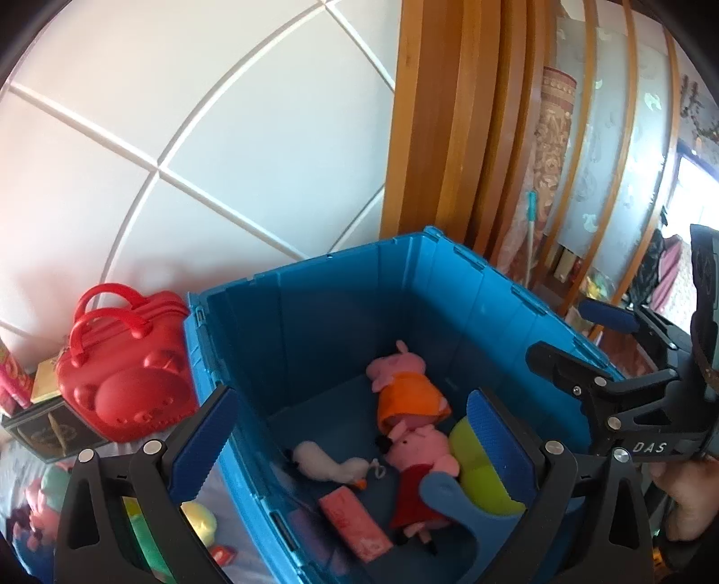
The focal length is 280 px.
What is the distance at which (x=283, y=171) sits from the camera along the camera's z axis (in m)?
0.460

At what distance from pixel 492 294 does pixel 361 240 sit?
15.05 inches

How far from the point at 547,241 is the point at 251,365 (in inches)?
51.22

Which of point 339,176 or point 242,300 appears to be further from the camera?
point 339,176

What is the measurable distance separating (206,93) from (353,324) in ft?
1.550

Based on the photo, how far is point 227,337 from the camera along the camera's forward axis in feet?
1.150

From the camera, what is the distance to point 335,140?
0.478 m

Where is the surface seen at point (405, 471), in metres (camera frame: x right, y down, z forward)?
(0.080, 0.261, 0.382)

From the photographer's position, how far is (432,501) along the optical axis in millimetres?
304

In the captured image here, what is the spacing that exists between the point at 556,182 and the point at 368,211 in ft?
2.522

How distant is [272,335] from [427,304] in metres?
0.281

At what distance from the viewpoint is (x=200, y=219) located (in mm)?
418

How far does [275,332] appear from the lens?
15.73 inches

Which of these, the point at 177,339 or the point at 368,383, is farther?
the point at 368,383

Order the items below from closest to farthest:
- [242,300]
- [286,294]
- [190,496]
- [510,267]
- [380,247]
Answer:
[190,496] < [242,300] < [286,294] < [380,247] < [510,267]

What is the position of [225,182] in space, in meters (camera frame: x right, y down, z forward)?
(-0.224, -0.216, 0.409)

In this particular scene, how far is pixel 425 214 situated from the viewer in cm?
58.2

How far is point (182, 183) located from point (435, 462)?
60.3cm

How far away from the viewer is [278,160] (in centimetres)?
44.1

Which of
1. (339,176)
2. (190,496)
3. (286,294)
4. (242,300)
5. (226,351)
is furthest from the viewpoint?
(339,176)

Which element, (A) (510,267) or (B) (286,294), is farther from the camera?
(A) (510,267)

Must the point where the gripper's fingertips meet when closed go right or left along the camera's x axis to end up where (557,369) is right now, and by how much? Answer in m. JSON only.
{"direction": "right", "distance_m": 0.103}

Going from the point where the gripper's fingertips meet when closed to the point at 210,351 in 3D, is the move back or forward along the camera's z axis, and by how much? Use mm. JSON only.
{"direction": "forward", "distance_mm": 102}

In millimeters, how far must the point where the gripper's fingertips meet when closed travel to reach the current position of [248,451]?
114

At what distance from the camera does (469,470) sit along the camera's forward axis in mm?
343

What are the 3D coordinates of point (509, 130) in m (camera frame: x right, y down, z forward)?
(0.386, -0.440, 0.509)

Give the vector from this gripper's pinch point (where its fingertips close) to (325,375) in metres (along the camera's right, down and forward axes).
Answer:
(-0.056, 0.097, 0.387)
